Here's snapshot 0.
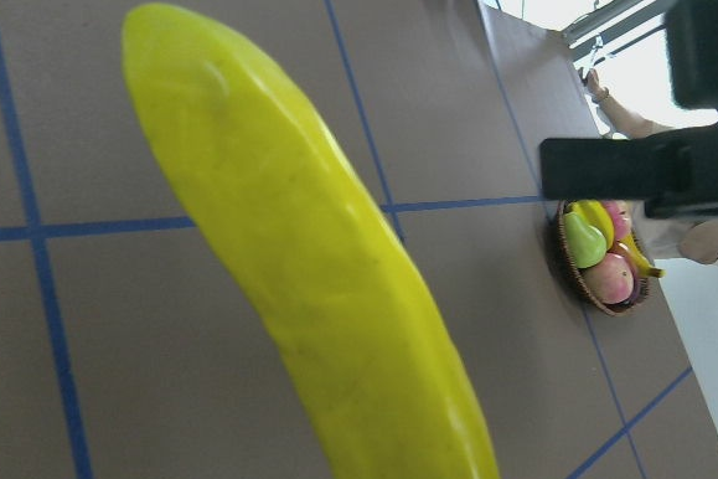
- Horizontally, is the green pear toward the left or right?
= right
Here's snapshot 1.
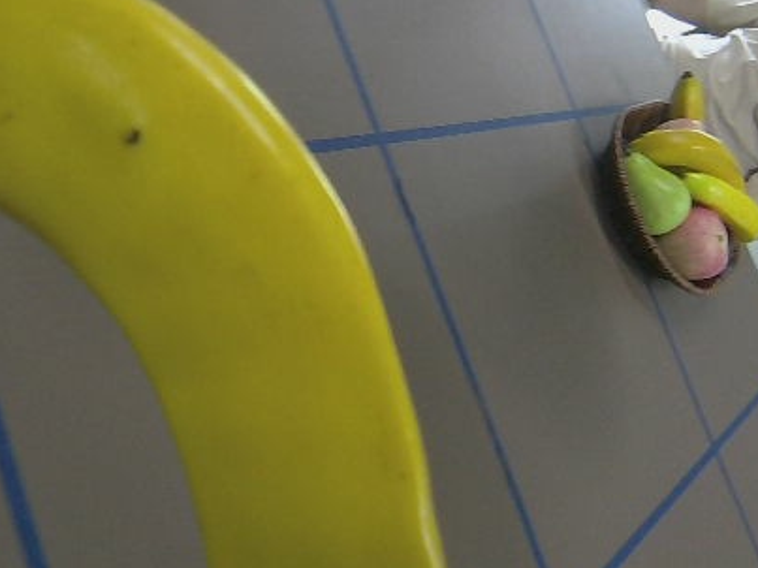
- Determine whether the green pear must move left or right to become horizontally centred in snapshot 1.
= left
